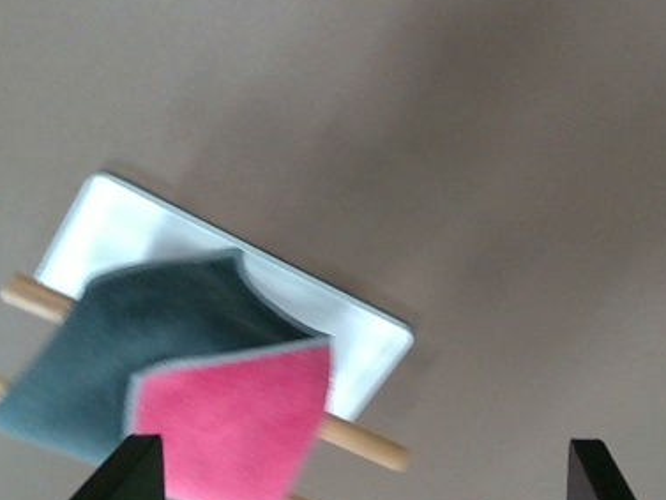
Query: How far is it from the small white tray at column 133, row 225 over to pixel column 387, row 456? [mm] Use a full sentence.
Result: The small white tray at column 133, row 225 and pixel column 387, row 456 sit about 220 mm from each other.
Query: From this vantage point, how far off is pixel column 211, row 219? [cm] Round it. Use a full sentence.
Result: Along the camera's viewing axis, pixel column 211, row 219 is 47 cm out.
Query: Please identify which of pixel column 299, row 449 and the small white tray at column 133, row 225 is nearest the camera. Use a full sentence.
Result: Of pixel column 299, row 449 and the small white tray at column 133, row 225, the shallower in depth is pixel column 299, row 449.
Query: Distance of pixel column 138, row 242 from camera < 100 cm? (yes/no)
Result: Yes.
